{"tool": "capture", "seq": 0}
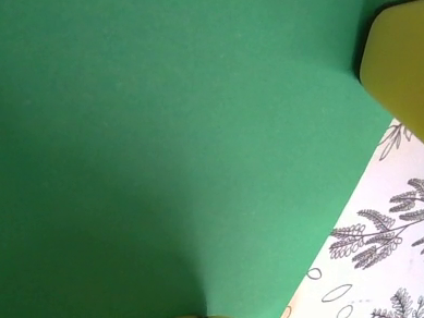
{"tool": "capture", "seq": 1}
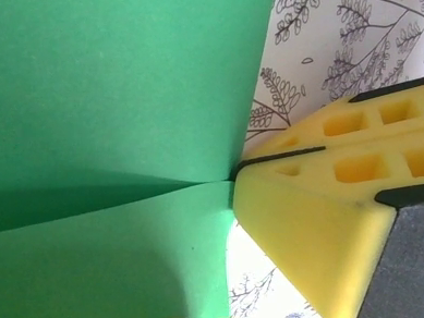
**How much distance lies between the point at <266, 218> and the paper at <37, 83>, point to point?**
About 57 mm

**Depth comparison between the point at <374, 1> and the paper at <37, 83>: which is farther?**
The point at <374, 1>

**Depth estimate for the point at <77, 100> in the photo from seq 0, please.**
About 61 mm

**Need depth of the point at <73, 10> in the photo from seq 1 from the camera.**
About 65 mm

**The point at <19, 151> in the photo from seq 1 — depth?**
About 66 mm

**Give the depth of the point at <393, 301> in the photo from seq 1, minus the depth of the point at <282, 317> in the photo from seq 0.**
-25 mm

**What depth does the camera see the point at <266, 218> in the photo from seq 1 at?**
About 98 mm

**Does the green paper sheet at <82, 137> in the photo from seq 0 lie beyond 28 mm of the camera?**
Yes

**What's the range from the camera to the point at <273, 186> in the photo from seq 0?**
About 88 mm

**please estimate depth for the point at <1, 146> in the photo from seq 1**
About 64 mm

